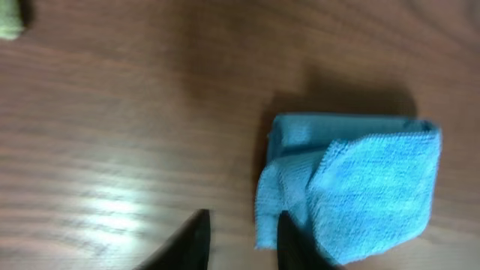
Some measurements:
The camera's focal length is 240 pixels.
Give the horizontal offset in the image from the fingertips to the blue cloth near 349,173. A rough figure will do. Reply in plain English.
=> Just about 7 centimeters right.
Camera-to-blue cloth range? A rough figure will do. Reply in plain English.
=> Approximately 17 centimeters.
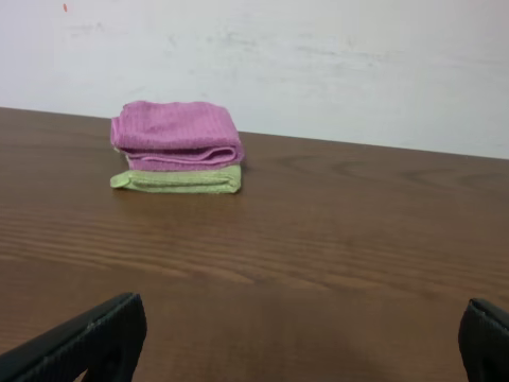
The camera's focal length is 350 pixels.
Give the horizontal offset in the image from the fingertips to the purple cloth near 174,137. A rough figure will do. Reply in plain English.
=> Just about 16 centimeters left.
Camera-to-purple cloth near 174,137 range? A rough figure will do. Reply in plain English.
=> Approximately 43 centimeters.
